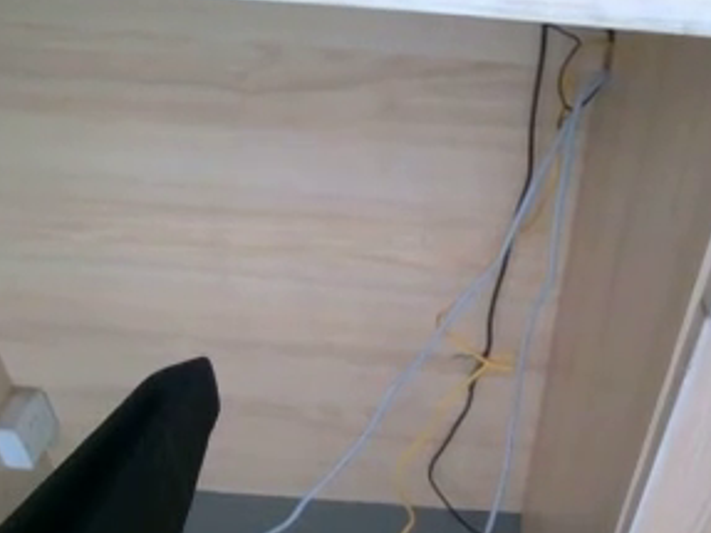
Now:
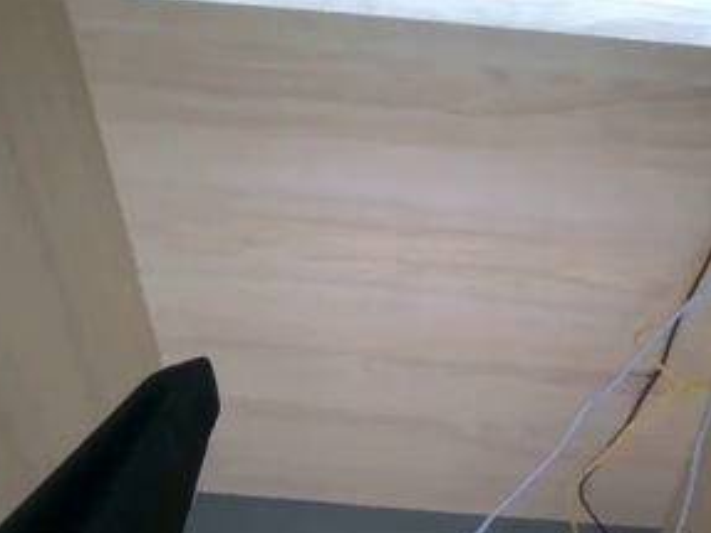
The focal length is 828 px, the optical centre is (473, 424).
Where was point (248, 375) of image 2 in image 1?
[84, 361]
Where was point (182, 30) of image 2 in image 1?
out of view
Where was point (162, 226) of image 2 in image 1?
out of view
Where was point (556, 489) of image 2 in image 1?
[410, 474]
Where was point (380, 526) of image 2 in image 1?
[239, 512]
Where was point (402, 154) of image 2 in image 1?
[191, 134]
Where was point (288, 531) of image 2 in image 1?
hidden
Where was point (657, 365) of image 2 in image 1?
[482, 346]
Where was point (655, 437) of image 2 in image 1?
[496, 421]
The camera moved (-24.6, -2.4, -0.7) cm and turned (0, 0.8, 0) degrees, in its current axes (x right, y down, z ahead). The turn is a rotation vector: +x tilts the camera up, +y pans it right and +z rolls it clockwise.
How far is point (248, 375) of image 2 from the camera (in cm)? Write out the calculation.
In image 1: (84, 361)
Lens distortion: small
With the camera's turn undone = (84, 361) rotated by (0, -0.8, 0) degrees = (70, 361)
Parallax in x = 70 - 248 = -178 px
Pixels from centre = 70 - 473 = -403 px
Depth = (focal length × move right - pixels from centre × move ahead) / parallax = (828 × (-24.6) - (-403) × (-0.7)) / (-178) = (-20368.8 - 282.1) / (-178) = -20650.9 / (-178) = 116.0 cm
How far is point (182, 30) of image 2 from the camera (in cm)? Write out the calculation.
In image 1: out of view, so can't triangulate
Depth ≈ 82.5 cm
